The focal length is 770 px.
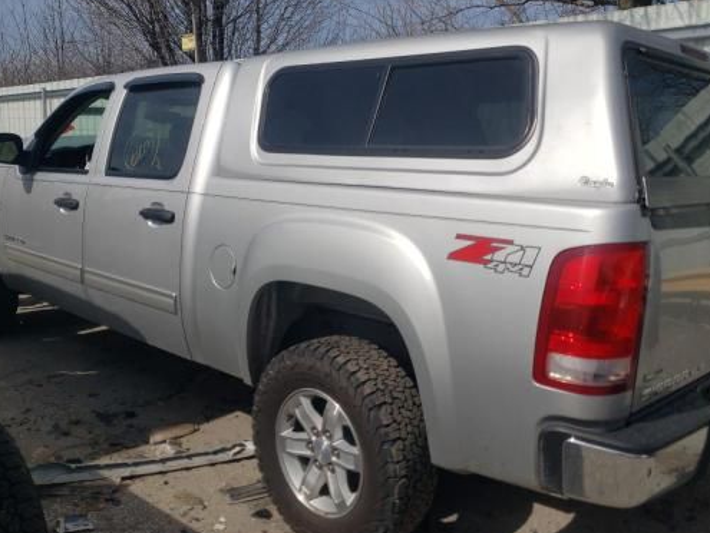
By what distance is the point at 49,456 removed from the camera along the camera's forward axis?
3853mm

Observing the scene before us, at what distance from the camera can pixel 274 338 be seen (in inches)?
130

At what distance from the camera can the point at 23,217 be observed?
4894 mm

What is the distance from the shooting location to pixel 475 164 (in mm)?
2566

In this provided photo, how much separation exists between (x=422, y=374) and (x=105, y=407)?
2.55 m

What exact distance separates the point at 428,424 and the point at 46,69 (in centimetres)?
2187

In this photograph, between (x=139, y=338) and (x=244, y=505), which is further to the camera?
(x=139, y=338)

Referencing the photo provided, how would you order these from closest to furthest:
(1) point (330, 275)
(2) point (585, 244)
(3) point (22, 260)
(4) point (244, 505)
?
(2) point (585, 244), (1) point (330, 275), (4) point (244, 505), (3) point (22, 260)

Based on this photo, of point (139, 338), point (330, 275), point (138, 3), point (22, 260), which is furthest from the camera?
point (138, 3)

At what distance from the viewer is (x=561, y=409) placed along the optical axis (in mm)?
2277

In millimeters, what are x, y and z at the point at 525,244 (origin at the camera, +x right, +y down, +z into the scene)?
(511, -67, 2301)

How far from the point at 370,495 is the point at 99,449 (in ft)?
6.01

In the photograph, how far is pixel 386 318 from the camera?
284 cm

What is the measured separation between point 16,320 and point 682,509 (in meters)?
5.07

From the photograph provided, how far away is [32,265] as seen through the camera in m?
4.85

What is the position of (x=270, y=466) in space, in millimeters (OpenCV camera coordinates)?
(-340, 806, 3138)

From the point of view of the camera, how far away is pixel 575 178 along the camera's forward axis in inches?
91.0

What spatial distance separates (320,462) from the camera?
2954 millimetres

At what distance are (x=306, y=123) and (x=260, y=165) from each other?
10.6 inches

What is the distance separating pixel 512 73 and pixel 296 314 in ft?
4.33

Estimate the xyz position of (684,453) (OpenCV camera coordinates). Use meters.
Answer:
(0.99, 0.56, 2.30)

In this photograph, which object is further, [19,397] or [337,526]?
[19,397]

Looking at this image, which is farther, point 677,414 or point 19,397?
point 19,397
